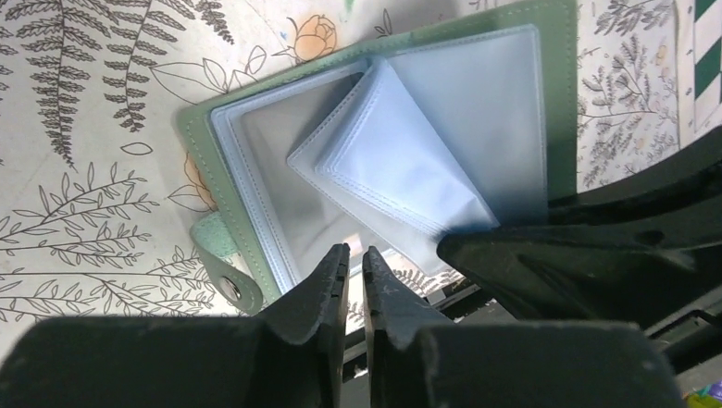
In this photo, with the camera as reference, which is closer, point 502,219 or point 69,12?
point 69,12

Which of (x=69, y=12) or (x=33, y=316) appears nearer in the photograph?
(x=69, y=12)

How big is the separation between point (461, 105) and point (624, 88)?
0.641 feet

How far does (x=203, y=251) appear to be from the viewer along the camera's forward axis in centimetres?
16.2

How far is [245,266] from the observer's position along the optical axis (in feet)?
0.573

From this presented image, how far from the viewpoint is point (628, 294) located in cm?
14.3

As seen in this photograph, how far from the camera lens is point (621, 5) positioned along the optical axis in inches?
9.51

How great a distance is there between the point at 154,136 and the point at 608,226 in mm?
169

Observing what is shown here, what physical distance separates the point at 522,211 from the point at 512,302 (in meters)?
0.040

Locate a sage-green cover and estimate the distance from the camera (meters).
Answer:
(558, 70), 0.154 meters

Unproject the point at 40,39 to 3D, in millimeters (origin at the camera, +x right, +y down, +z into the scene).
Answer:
(-93, -48, 114)

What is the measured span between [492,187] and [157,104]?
131 mm

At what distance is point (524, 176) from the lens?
0.164 m

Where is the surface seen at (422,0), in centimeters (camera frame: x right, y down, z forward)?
(2.7, -8.9, 17.2)

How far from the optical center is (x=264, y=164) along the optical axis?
0.161m

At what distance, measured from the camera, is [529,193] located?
0.548 ft

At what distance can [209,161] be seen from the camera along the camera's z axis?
0.151 m

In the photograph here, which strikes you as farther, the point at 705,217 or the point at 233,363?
the point at 705,217
